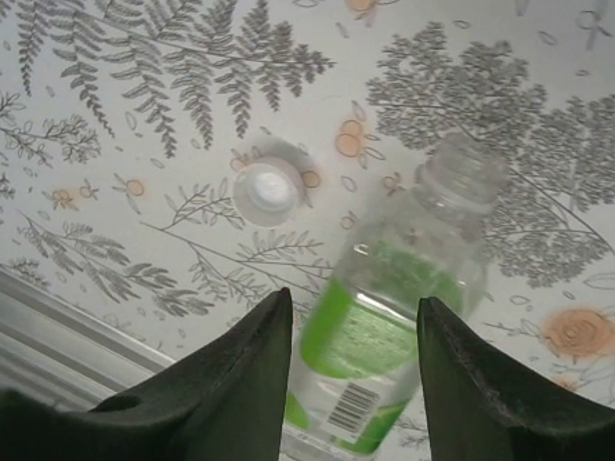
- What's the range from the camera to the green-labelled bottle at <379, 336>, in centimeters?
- roughly 20.7 cm
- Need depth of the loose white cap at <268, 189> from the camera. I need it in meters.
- roughly 0.249 m
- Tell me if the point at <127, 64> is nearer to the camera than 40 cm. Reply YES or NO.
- YES
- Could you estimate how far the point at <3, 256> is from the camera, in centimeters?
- roughly 31.5 cm
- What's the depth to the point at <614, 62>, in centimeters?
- roughly 19.8 cm
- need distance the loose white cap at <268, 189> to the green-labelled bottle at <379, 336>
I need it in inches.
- roughly 3.3 in
